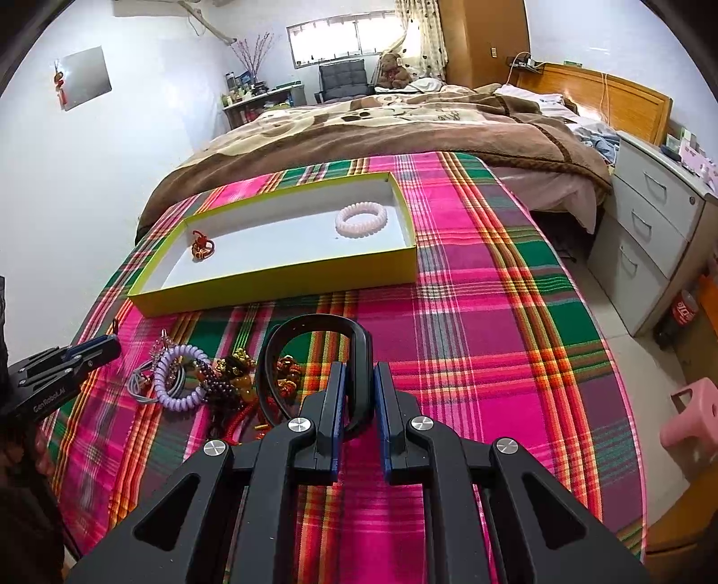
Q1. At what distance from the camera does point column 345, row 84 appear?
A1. Somewhere near 2083 mm.

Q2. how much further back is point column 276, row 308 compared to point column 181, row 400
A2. Approximately 58 mm.

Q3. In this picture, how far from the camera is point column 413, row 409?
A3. The camera is 89 mm from point column 413, row 409.

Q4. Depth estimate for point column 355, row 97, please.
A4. Close to 1992 mm.

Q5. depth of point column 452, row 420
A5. Roughly 134 mm.

